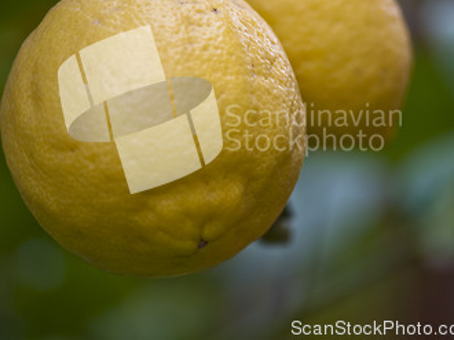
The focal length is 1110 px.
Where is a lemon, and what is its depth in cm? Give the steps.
Position in the image: (99, 170)
Edges: (52, 236), (262, 21)
Apparent size = sqrt((262 - 52)^2 + (236 - 21)^2) = 301 px
Real size ≈ 7.4 cm
Depth = focal length * real size / apparent size = 1110 * 7.4 / 301 = 27.3 cm
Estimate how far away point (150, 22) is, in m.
0.27
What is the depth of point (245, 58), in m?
0.28
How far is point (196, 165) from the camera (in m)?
0.27
